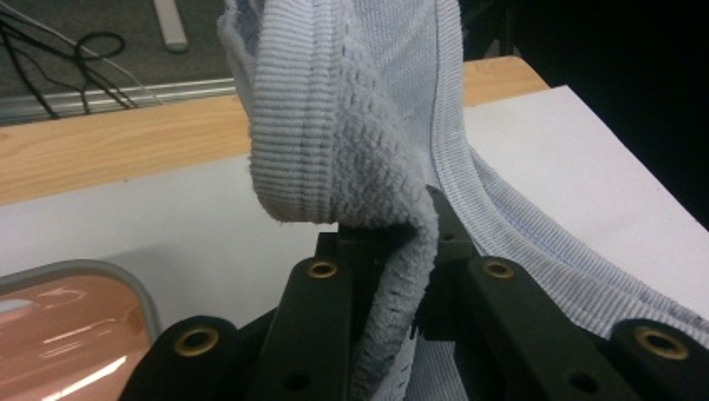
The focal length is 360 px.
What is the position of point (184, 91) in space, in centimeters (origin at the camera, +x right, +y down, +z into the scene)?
(-54.1, -35.1, 114.9)

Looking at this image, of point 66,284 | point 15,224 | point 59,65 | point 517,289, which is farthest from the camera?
point 59,65

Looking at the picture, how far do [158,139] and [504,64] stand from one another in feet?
1.681

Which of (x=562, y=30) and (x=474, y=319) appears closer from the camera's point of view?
(x=474, y=319)

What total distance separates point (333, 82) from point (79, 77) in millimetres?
1335

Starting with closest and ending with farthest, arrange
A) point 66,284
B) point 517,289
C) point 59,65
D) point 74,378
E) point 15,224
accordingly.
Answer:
point 517,289 < point 66,284 < point 74,378 < point 15,224 < point 59,65

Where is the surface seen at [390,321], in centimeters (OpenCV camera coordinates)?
(0.8, 2.6, 7.8)

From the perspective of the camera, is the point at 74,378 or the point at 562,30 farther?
the point at 562,30

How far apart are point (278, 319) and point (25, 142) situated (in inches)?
15.05

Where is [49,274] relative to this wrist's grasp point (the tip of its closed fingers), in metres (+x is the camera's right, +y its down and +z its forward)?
(-0.159, 0.029, 0.063)

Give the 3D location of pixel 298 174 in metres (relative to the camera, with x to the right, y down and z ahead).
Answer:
(-0.012, -0.005, 0.075)

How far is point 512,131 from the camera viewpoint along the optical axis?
1.522ft

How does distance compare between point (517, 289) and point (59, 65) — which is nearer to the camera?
point (517, 289)

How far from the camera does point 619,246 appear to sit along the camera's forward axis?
1.328 feet

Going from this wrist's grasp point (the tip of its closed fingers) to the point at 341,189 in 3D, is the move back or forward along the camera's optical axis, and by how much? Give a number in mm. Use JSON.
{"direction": "back", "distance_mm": 36}

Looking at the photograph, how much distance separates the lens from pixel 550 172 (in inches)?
17.31

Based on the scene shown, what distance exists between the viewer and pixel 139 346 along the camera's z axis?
0.238 metres

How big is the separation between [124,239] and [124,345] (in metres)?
0.080

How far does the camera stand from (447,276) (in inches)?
3.21

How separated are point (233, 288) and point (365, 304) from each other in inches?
8.61

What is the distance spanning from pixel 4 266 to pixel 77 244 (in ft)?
0.137

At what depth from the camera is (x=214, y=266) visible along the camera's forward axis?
28.2 centimetres

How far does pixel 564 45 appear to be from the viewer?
1.131 m

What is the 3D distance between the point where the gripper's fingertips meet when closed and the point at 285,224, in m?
0.214

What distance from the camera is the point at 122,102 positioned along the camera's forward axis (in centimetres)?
106.5

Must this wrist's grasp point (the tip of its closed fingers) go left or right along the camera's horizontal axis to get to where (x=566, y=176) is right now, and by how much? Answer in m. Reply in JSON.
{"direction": "right", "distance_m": 0.249}

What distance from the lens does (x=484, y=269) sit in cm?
7.4
